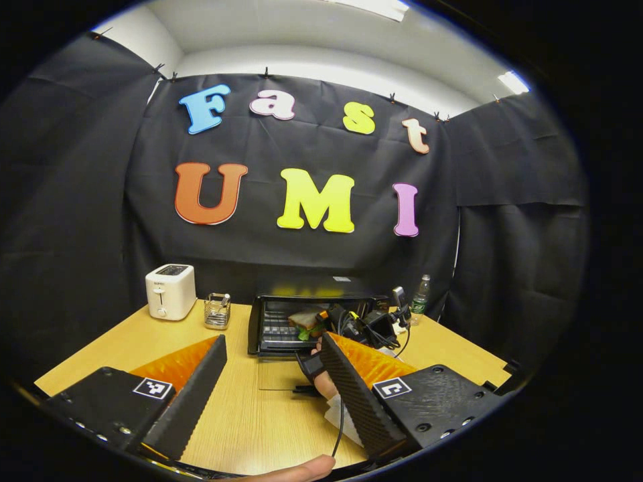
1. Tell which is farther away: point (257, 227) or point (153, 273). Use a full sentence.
In terms of distance to the camera, between point (257, 227) and point (153, 273) the larger belongs to point (257, 227).
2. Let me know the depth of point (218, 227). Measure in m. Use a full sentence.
Seen from the camera, point (218, 227) lies at a depth of 0.759 m.
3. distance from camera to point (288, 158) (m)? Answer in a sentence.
The distance from the camera to point (288, 158) comes out to 0.829 m.
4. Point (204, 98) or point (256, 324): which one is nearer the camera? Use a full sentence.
Between point (204, 98) and point (256, 324), the one closer to the camera is point (256, 324).
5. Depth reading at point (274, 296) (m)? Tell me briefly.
The camera depth at point (274, 296) is 0.420 m.
